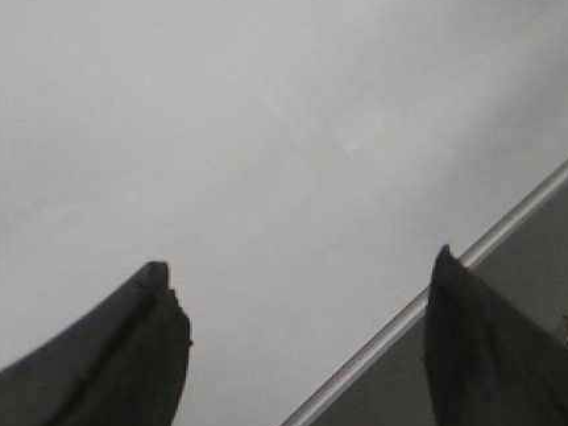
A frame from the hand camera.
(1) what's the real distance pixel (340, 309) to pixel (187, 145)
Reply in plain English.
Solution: I get 0.158m.
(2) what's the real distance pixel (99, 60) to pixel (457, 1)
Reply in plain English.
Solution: I get 0.208m.
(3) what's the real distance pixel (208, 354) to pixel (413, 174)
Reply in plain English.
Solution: I get 0.166m.
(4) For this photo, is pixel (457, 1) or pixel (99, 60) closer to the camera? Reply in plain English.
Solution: Pixel (99, 60) is closer.
